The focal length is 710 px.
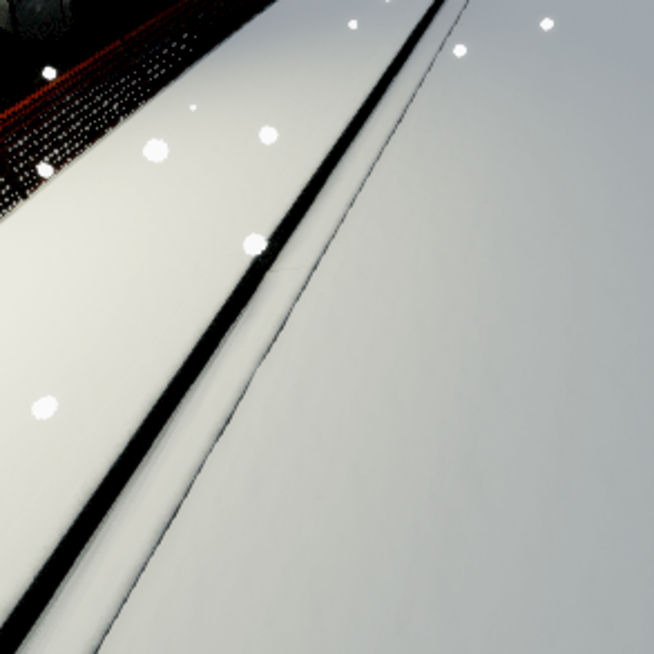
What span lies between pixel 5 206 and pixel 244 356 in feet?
18.0

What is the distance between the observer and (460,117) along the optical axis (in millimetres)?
6988

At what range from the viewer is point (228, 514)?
4.14 metres

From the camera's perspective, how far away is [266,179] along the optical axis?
6928mm

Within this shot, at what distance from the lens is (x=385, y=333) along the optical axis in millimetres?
4766

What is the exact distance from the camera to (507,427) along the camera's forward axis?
3.73 meters

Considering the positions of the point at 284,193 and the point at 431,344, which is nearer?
the point at 431,344

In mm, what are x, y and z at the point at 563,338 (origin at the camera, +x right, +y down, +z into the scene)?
(1381, 61, 4034)

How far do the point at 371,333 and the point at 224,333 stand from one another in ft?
3.87

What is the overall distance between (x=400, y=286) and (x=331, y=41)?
649 centimetres

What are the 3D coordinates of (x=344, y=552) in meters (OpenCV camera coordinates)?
(0.12, 1.04, 3.62)

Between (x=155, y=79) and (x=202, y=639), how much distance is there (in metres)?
9.66

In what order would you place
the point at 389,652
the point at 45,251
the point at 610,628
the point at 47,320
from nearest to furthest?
the point at 610,628, the point at 389,652, the point at 47,320, the point at 45,251

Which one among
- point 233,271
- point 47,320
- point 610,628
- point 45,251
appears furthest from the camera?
point 45,251

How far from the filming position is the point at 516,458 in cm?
356

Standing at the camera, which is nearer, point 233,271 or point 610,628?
point 610,628

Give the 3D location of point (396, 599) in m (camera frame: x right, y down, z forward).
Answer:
(0.33, 1.16, 3.31)

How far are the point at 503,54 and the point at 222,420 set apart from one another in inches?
223

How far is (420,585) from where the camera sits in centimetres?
329

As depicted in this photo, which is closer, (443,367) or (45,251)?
(443,367)

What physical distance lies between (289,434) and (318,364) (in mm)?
556

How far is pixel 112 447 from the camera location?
4.53 metres

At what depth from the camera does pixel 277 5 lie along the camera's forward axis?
14000 mm
